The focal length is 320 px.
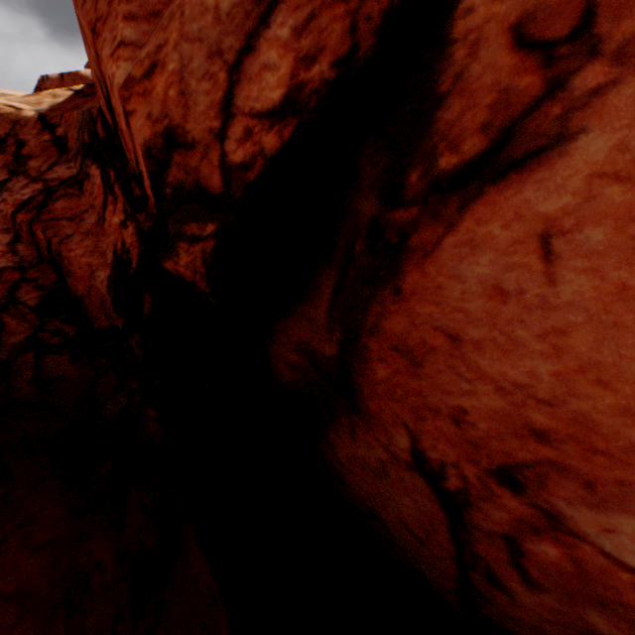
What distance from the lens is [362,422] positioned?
16.6ft

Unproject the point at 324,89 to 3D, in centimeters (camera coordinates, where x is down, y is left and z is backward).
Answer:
(-247, -8, -344)

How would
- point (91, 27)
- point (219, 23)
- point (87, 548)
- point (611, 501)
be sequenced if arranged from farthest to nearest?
point (91, 27), point (219, 23), point (87, 548), point (611, 501)

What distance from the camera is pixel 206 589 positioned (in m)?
3.26

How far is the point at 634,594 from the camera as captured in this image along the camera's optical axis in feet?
9.75

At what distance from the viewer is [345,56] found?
3371 mm

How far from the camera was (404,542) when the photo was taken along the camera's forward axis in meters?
5.00

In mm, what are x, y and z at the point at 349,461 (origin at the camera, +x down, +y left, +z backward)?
(2552, -570, -5613)

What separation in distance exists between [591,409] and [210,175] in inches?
202

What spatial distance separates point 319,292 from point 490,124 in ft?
9.93

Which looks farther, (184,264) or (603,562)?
(184,264)

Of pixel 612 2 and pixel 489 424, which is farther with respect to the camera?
pixel 489 424

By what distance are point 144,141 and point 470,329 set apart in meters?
4.89

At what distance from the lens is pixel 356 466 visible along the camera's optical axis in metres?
5.48

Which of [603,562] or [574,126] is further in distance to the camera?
[603,562]

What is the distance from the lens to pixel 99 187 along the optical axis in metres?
5.95

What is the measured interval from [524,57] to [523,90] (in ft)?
0.93

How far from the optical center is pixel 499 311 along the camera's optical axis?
336 cm

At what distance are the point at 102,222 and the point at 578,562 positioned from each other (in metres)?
8.37

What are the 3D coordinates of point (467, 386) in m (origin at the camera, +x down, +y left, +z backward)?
(0.81, -1.76, -3.71)

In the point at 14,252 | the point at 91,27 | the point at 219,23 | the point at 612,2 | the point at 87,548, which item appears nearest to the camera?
the point at 612,2

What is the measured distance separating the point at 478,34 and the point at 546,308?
2765 mm

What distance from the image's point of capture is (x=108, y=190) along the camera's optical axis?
576 cm
